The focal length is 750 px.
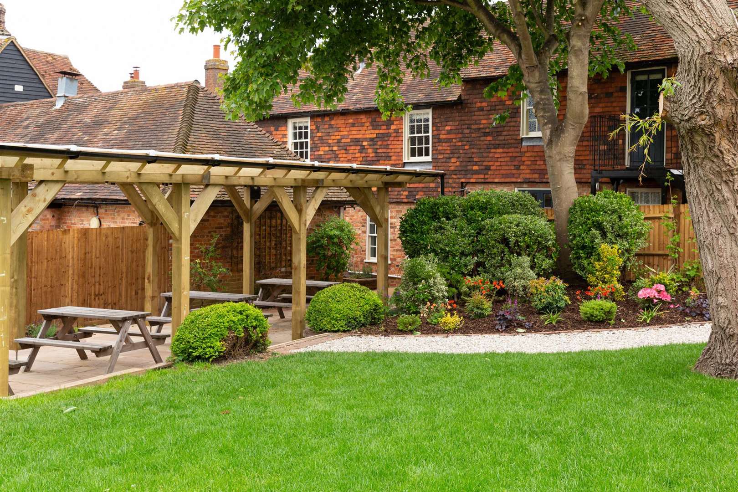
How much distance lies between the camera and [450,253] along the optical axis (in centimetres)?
1457

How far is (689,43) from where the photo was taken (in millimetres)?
7344

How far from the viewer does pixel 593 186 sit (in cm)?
1833

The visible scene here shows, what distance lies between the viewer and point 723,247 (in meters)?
7.60

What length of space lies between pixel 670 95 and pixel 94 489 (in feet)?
20.5

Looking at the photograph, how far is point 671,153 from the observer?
18.1m

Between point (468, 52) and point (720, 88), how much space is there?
37.0 feet

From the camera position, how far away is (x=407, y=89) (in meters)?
23.1

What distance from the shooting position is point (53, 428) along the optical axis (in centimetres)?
652

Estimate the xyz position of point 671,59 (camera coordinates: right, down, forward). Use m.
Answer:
(7.13, -4.38, 17.75)

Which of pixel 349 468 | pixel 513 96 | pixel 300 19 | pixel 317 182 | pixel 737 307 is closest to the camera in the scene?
pixel 349 468

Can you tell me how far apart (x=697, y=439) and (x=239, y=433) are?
3651 mm

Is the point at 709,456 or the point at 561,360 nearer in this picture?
the point at 709,456

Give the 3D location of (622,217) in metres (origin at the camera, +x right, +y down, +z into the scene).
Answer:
(4.62, -0.53, 13.78)

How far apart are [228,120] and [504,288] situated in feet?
23.3

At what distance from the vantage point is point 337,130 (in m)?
23.9

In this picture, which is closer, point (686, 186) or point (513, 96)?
point (686, 186)

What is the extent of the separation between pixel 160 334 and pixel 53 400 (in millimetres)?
3631

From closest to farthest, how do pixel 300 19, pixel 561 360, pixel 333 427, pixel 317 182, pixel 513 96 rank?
pixel 333 427
pixel 561 360
pixel 317 182
pixel 300 19
pixel 513 96

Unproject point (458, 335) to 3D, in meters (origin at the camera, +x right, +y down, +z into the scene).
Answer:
(1.41, 1.40, 11.78)

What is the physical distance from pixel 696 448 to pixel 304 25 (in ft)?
39.1

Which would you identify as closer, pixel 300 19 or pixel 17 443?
pixel 17 443

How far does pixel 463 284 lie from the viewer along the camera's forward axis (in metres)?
13.8
